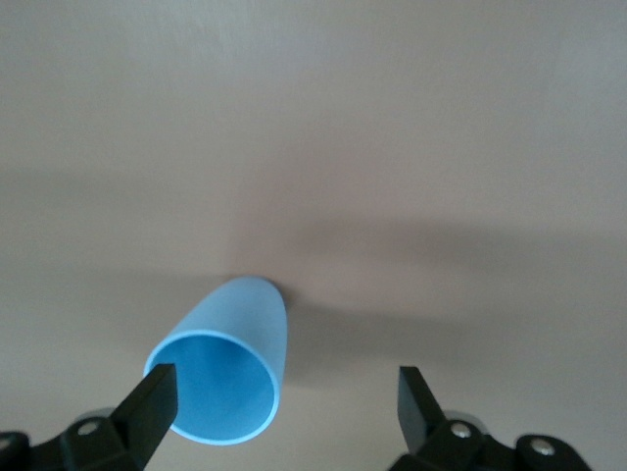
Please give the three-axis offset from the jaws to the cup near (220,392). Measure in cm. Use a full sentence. It needs 5.1 cm to the left, 5.2 cm down and 7.8 cm forward.
